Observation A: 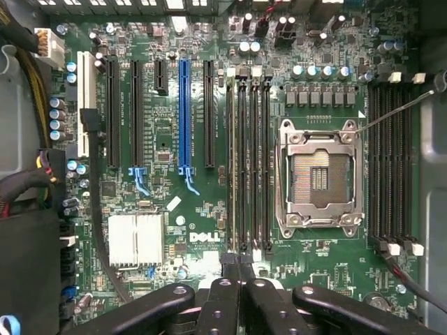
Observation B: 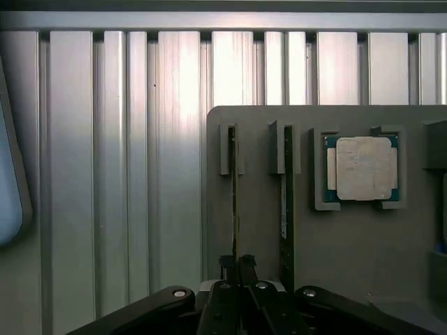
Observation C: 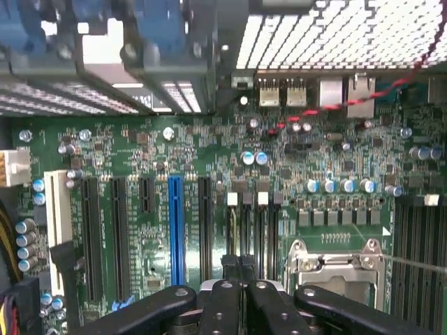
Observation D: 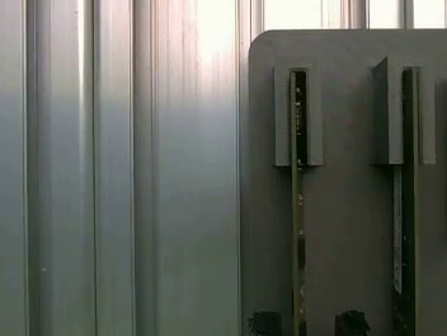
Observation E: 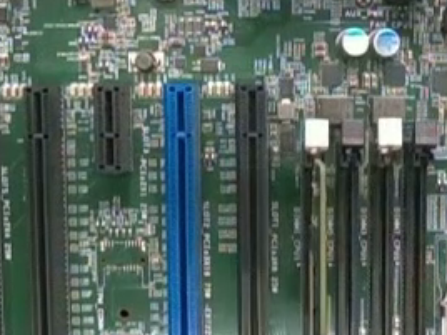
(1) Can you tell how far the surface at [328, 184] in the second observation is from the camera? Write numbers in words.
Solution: Nineteen centimetres
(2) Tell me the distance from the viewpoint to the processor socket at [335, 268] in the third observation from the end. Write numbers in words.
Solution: Twenty centimetres
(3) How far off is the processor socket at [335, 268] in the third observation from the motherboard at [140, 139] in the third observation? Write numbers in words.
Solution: Seventeen centimetres
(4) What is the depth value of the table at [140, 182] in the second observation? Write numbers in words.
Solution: Twenty centimetres
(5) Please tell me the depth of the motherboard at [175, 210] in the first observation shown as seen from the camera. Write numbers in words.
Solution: Twenty-four centimetres
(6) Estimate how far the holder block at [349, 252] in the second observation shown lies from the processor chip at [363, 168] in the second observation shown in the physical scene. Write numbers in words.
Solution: Six centimetres
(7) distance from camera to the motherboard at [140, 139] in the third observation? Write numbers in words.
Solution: Nineteen centimetres
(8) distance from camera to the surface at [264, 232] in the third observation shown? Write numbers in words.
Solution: Twenty centimetres
